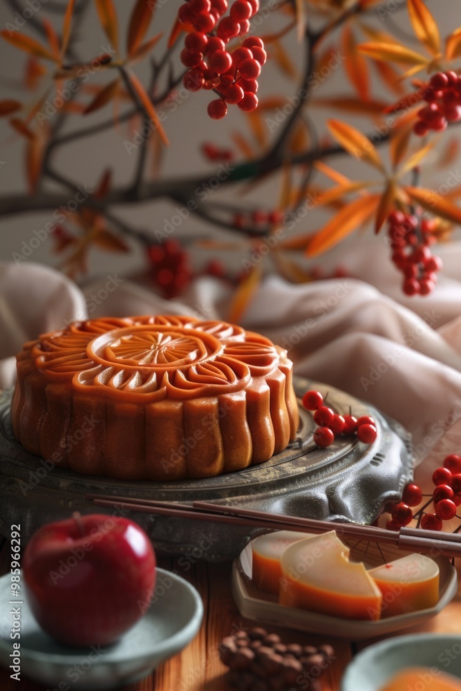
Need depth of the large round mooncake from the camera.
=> 27.5 inches
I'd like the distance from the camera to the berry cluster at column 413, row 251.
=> 33.3 inches
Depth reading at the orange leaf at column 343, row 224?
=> 35.8 inches
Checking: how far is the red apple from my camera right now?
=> 23.4 inches
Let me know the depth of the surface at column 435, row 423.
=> 32.4 inches
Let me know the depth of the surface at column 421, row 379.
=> 33.1 inches
